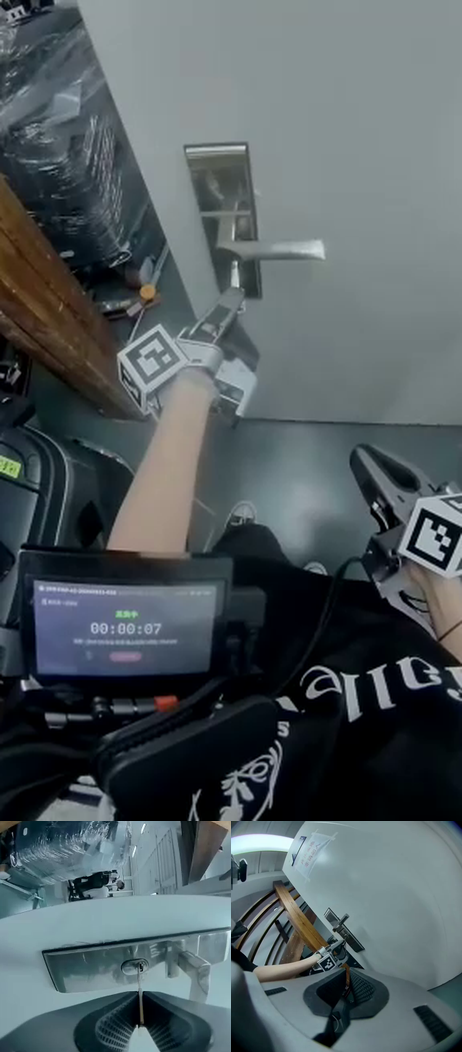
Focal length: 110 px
<question>Say the depth of the keyhole seen at (140, 966). [cm] Spell it out.</question>
<answer>sixteen centimetres</answer>
<question>Give the depth of point (87, 927) relative to the camera. [cm] Spell it out.</question>
<answer>fifteen centimetres</answer>
<question>Which is closest to the camera between point (119, 963) and point (160, 860)?</question>
<answer>point (119, 963)</answer>
<question>Tell me the distance from the viewpoint to the key seen at (141, 1006). [cm] Spell it out.</question>
<answer>nine centimetres</answer>
<question>does point (143, 849) exceed 200 centimetres in distance from the camera</question>
<answer>yep</answer>
